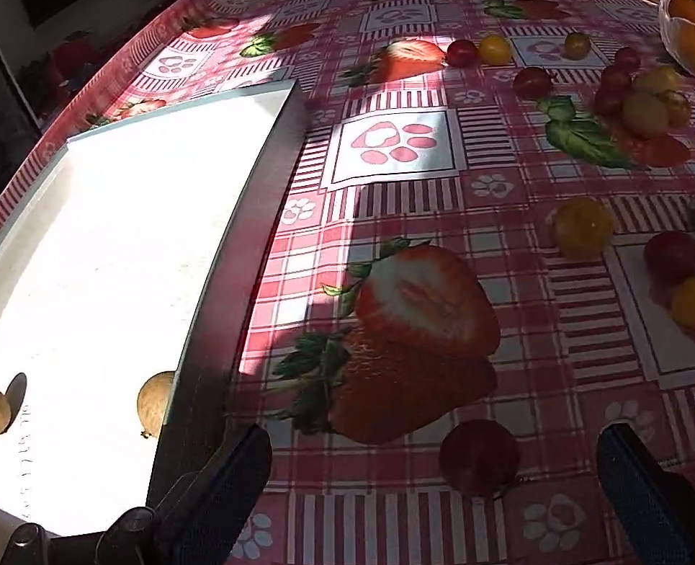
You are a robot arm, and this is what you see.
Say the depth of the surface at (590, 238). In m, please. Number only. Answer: 0.146
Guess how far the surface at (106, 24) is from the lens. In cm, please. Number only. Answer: 225.2
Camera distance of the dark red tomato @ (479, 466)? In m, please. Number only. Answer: 0.109
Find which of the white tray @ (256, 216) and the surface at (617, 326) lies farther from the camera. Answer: white tray @ (256, 216)
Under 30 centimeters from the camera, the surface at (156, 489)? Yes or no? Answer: yes
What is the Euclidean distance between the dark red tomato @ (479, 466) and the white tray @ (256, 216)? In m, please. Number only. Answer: 0.134
